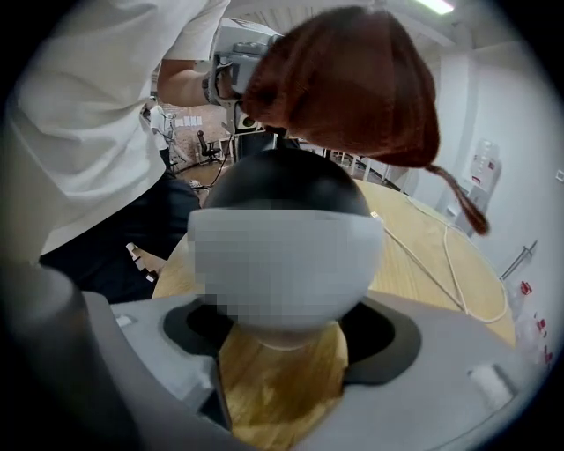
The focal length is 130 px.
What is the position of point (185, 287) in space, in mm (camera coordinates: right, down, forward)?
(-96, 61, 103)

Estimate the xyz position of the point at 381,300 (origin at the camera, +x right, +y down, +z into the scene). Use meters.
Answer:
(0.048, 0.039, 0.053)

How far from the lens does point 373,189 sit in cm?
31.4

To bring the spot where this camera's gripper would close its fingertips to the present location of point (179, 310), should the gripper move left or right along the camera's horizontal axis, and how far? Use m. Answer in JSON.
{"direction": "left", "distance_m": 0.039}

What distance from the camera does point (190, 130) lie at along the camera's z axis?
2.814 metres

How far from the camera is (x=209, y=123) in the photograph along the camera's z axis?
3.054 m

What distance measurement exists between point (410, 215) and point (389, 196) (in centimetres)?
8.3

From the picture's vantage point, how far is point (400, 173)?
213.0cm

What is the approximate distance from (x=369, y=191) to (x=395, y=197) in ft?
0.235

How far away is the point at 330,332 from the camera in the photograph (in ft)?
0.286

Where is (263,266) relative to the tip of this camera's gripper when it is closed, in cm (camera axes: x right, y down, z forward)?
(-0.1, -3.8, -6.0)

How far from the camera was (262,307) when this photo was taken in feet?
0.166

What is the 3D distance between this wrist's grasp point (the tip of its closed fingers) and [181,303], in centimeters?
7.4

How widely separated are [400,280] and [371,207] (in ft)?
0.545

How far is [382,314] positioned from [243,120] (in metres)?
0.223

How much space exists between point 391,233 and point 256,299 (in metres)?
0.220

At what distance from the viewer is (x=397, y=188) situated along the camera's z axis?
221.4 centimetres

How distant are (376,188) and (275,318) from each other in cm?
39.7

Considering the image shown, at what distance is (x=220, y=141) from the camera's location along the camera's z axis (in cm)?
340.9

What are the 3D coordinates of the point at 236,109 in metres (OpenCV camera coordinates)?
(-0.059, -0.138, 0.127)

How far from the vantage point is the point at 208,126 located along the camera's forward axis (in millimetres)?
3081
